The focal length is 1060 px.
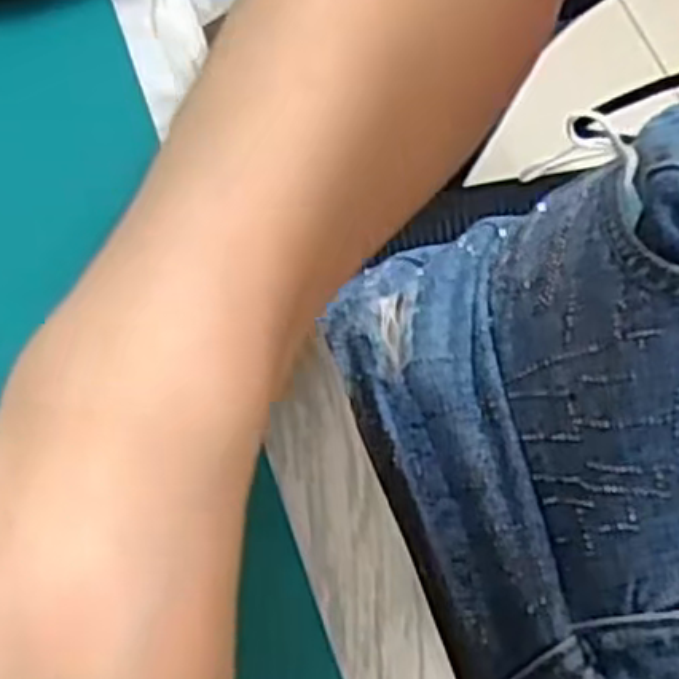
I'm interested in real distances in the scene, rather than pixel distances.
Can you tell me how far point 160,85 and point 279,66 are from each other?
92 millimetres

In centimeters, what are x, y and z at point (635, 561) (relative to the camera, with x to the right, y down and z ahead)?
(9.0, 6.8, 33.9)

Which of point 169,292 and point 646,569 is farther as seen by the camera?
point 646,569

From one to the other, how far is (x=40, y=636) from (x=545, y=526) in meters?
0.242

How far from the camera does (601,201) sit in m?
0.400

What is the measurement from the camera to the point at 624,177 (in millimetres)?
402

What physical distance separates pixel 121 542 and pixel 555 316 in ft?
0.838

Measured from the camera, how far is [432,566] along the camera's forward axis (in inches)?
15.30

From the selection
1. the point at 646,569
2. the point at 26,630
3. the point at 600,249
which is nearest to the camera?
the point at 26,630

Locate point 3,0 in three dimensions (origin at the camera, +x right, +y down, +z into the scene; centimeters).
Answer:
(-9.6, -9.7, 29.2)

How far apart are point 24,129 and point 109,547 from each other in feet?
0.606

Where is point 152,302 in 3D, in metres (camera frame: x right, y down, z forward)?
(-0.030, -0.006, 0.169)

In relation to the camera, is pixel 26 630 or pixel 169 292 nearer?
pixel 26 630

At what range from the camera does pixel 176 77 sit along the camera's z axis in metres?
0.293

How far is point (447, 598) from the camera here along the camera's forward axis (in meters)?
0.386

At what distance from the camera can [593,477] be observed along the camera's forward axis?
0.353m

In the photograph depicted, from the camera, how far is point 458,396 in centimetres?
38.9

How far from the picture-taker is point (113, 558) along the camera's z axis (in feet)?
0.491

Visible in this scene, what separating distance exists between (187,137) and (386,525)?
0.330ft

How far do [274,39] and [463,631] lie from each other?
9.57 inches

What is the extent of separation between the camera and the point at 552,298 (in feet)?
1.258

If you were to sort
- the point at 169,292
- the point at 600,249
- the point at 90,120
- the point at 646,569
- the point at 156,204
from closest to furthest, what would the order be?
the point at 169,292, the point at 156,204, the point at 90,120, the point at 646,569, the point at 600,249

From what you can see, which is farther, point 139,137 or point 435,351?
point 435,351
